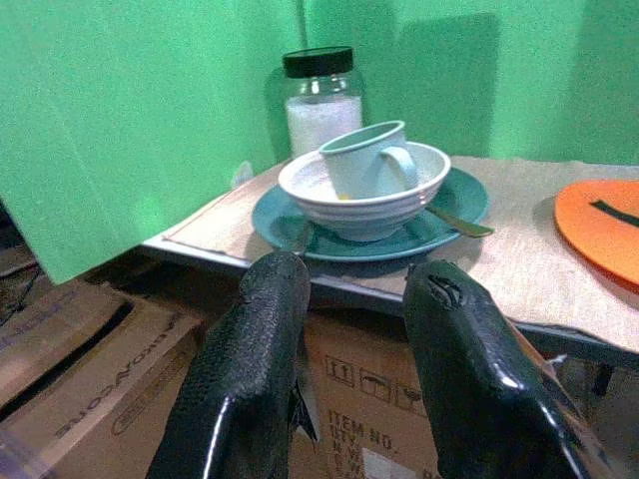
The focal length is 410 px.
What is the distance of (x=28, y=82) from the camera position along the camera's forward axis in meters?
0.353

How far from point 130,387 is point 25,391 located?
15.9cm

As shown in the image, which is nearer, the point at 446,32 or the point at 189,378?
the point at 189,378

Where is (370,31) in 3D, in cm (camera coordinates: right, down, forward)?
(7.0, -29.1, 56.3)

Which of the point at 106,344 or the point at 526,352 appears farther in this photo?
the point at 106,344

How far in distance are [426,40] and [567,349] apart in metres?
0.426

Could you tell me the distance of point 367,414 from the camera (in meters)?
0.651

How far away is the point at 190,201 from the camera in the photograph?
1.659 ft

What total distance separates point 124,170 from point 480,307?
1.446ft

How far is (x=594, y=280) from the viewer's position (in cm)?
30.9

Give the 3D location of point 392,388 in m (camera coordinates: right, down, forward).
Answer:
(0.103, 0.212, 0.582)

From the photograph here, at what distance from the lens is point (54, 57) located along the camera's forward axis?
0.365 metres

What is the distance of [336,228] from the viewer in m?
0.359

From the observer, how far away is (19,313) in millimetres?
672

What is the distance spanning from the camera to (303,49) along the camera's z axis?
24.35 inches

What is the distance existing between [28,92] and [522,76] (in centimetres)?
52.5

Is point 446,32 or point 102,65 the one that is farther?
point 446,32

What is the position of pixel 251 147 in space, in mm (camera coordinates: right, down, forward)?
(-97, -131, 570)

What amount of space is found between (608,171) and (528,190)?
11.0 cm

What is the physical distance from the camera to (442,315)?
7.4cm

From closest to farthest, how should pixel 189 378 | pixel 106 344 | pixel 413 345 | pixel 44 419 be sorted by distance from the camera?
pixel 189 378 → pixel 413 345 → pixel 44 419 → pixel 106 344

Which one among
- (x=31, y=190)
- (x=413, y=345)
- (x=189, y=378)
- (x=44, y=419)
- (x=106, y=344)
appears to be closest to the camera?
(x=189, y=378)

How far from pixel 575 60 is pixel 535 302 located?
0.328 metres
